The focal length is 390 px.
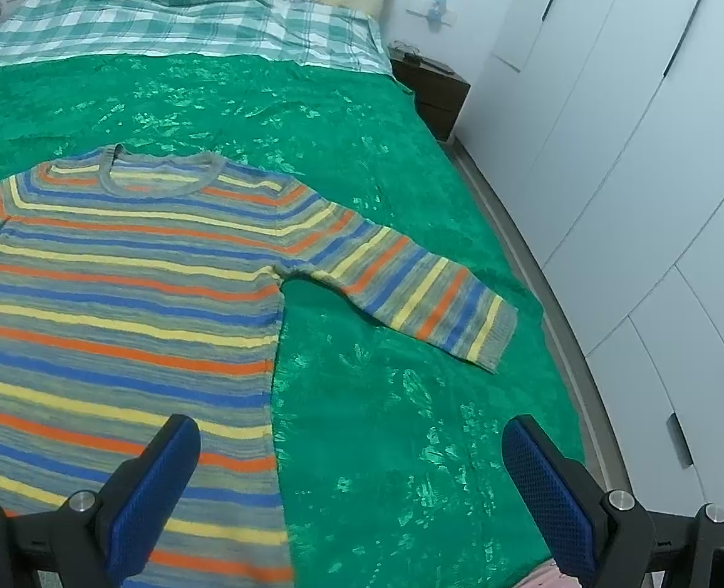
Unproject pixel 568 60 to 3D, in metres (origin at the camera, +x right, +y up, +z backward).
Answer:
(0.819, 0.922, -1.144)

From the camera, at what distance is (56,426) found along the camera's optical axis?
0.693 ft

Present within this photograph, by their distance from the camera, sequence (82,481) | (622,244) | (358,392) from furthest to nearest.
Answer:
(622,244) > (358,392) > (82,481)

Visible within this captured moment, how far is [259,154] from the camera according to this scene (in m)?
0.527

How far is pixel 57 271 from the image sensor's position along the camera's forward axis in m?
0.299

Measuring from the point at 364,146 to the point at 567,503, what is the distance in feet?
2.097

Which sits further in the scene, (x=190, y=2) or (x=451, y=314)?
(x=190, y=2)

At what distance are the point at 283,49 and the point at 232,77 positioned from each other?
16.23 inches

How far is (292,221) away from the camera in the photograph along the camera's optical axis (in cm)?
44.0

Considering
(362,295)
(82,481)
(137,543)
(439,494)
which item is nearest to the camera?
(137,543)

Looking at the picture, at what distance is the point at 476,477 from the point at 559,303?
1131 mm

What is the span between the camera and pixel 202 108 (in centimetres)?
60.7

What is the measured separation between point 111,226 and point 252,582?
1.235 ft

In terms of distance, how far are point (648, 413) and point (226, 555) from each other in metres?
1.058

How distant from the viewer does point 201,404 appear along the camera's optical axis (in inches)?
10.56

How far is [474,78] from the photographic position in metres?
1.841

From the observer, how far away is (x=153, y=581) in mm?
168

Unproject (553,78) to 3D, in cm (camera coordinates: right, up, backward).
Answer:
(78.4, 87.9, -124.2)

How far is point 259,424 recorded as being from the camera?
10.67 inches

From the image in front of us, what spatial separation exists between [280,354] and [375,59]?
1.283 metres

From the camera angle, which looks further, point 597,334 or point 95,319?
point 597,334

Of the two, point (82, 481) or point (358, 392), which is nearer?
point (82, 481)

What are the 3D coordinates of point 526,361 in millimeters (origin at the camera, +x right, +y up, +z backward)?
(175, -70, -378)
